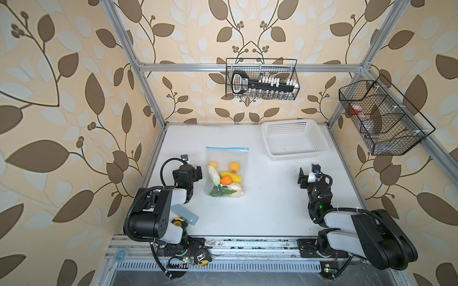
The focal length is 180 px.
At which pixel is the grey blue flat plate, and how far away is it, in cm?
(181, 211), 85.4 cm
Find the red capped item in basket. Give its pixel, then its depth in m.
(357, 109), 0.820 m
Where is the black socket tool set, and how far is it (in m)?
(241, 83), 0.856 m
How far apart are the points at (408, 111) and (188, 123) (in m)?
1.17
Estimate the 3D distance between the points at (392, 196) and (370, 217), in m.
0.43
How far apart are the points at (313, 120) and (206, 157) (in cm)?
70.9
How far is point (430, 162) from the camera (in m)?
0.63
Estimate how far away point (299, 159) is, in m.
1.04
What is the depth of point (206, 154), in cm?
106.9
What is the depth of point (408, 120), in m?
0.66
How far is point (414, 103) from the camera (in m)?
0.66
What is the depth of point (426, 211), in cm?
63.9
